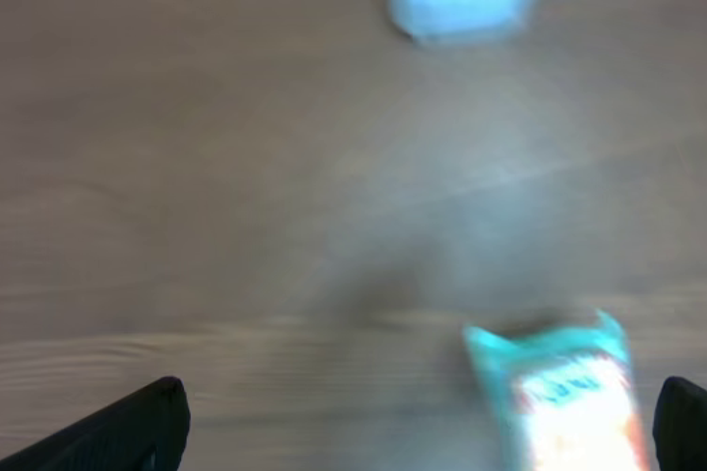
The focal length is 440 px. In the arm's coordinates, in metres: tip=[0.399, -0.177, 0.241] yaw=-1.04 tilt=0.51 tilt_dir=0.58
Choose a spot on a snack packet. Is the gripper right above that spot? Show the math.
Snack packet: at (553, 375)
Where the gripper would land: (422, 309)
Error right in the image ≈ 0.062 m
Error up in the image ≈ -0.019 m
Image right, in the arm's axes = (cos(yaw), sin(yaw)) = (cos(-1.04), sin(-1.04)) = (0.506, -0.862)
Image up, in the arm's axes = (-sin(yaw), cos(yaw)) = (0.862, 0.506)
Move = error right × image right + error up × image up = 0.062 × (0.506, -0.862) + (-0.019) × (0.862, 0.506) = (0.015, -0.063) m
Goal = tip + move = (0.399, -0.177) + (0.015, -0.063) = (0.414, -0.240) m
Distance to move = √(0.015² + (-0.063)²) = 0.065 m
Lined up (within 0.02 m)? 0.065 ≥ 0.02, so no
